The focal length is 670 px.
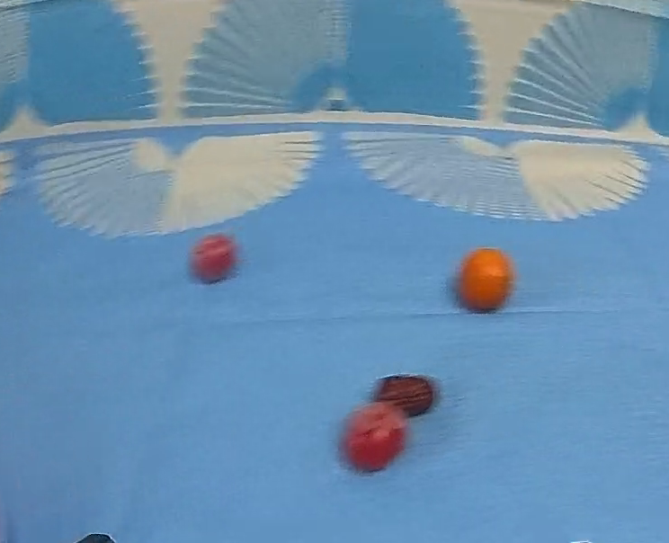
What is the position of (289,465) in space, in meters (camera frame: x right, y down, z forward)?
(-0.022, 0.093, 0.316)

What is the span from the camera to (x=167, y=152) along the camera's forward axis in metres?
0.604

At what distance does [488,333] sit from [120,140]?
402mm

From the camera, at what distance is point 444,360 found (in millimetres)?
372

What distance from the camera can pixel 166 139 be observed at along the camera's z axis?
611 millimetres

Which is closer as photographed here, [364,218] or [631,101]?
[364,218]

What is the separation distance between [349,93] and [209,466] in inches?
15.55

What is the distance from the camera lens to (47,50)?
575 millimetres

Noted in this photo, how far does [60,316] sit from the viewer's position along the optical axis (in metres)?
0.432

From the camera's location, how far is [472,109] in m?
0.613

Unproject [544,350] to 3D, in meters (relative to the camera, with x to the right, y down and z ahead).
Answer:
(0.121, 0.043, 0.375)

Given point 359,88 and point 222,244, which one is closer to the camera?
point 222,244

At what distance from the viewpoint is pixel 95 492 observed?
30.6 cm

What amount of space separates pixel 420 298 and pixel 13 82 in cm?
44.5

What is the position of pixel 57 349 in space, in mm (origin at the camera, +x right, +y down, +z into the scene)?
(-178, 45, 404)

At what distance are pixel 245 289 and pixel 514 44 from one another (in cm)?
34.9

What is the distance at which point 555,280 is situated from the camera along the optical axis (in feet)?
1.415

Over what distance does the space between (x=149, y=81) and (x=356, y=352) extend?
36.1cm

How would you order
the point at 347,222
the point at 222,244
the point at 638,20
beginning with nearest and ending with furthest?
the point at 222,244 → the point at 347,222 → the point at 638,20

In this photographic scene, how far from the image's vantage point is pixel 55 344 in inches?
16.10

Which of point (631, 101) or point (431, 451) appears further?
point (631, 101)

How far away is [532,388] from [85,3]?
508 millimetres

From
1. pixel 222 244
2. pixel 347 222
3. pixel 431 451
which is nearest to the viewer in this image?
pixel 431 451
